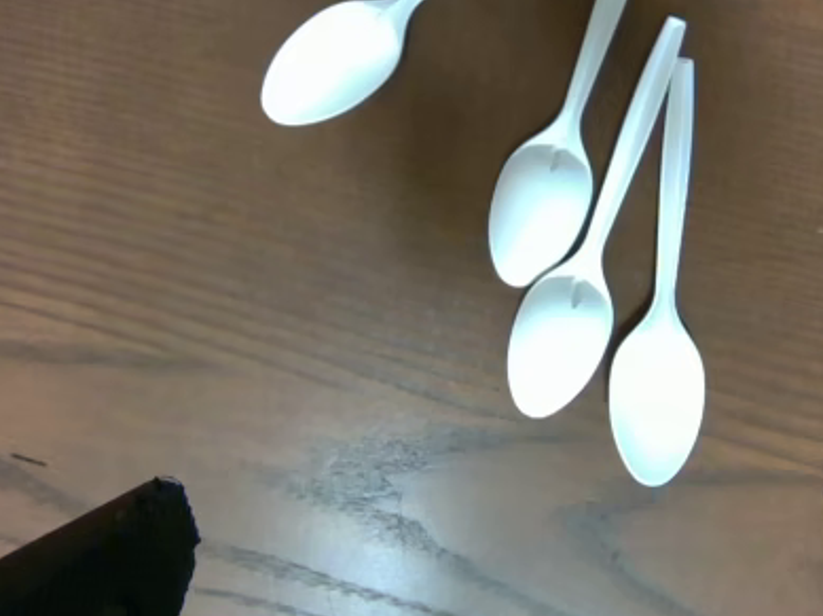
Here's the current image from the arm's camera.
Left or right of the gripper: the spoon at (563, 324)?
right
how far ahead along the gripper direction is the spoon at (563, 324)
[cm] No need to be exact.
16
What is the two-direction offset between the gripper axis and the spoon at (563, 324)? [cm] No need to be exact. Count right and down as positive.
(2, 6)
